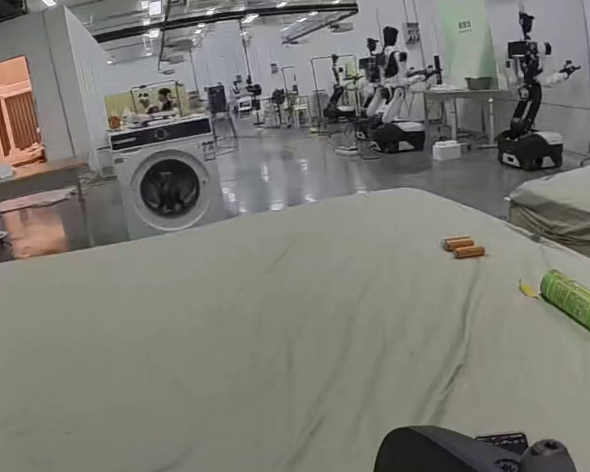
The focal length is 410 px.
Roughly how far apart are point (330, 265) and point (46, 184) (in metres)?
1.831

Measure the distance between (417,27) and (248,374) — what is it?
7.738 meters

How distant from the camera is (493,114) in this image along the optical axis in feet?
16.390

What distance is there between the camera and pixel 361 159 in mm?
5083

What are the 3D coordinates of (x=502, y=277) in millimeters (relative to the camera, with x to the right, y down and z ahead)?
(424, 79, 784)

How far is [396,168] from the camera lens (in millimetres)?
4413

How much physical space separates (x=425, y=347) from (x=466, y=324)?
9.8 centimetres

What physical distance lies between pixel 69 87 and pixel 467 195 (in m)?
6.141

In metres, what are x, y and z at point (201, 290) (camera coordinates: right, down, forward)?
(-0.186, 0.111, 0.820)

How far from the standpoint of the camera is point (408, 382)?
53.8cm

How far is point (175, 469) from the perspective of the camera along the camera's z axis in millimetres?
408

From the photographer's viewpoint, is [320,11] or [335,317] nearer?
[335,317]

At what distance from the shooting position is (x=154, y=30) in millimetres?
7184

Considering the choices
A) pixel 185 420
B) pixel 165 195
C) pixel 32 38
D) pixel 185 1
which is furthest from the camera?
pixel 185 1

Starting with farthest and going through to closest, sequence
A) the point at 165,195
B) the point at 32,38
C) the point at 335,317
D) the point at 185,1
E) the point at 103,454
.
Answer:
1. the point at 185,1
2. the point at 32,38
3. the point at 165,195
4. the point at 335,317
5. the point at 103,454

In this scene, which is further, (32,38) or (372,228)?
(32,38)

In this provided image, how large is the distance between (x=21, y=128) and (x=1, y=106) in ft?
1.902

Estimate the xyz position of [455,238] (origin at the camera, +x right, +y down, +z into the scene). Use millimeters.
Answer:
(394, 5, 979)

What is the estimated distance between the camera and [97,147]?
644.3 centimetres

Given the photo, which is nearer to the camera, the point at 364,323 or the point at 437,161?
the point at 364,323

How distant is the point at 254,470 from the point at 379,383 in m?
0.210

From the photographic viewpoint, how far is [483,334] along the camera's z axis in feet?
2.032

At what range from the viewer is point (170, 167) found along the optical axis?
7.463 feet
